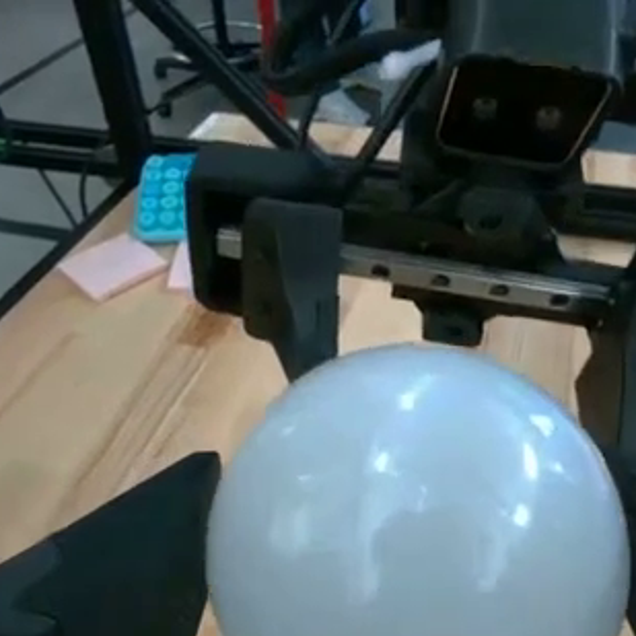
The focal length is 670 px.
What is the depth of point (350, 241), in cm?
21.6
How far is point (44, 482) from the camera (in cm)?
45.8
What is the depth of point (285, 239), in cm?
19.1
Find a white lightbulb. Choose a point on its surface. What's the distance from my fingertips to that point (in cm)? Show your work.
Where the fingertips would meet: pixel (425, 481), depth ≈ 10.9 cm
White lightbulb: pixel (416, 544), depth ≈ 7.7 cm
Ahead = object depth - fingertip depth = 7.7 - 10.9 = -3.2 cm
Right of the fingertips ≈ -0.4 cm
Down from the fingertips ≈ 0.2 cm
Distance = √(ahead² + right² + down²) = √((-3.2)² + (-0.4)² + 0.2²) = 3.2 cm
